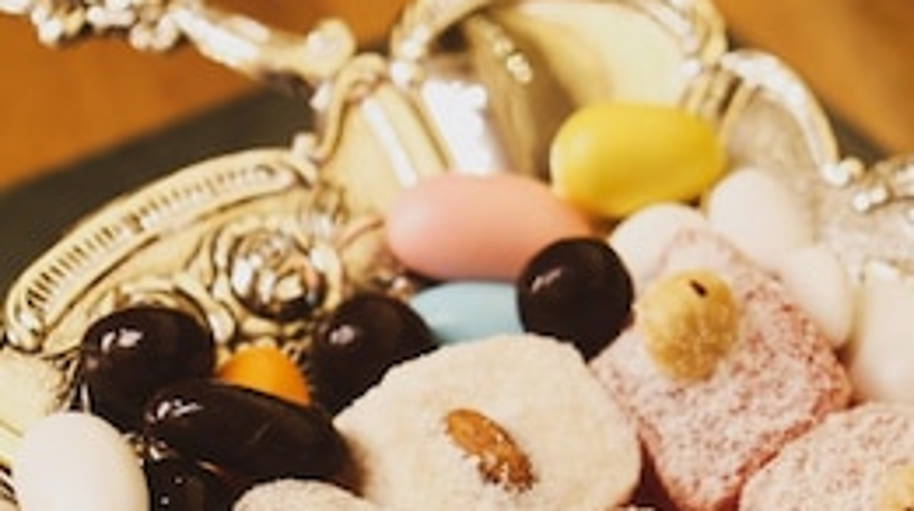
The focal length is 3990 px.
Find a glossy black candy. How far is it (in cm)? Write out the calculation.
Location: (243, 432)
Edge pixels: (145, 411), (348, 453)
Size in pixels = sqrt((348 - 145)^2 + (453 - 411)^2) = 207 px
Physical size ≈ 2.6 cm
Distance = focal length * physical size / size in pixels = 3990 * 2.6 / 207 = 50.1 cm
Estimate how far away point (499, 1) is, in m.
0.59
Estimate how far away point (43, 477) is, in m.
0.48
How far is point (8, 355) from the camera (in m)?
0.51
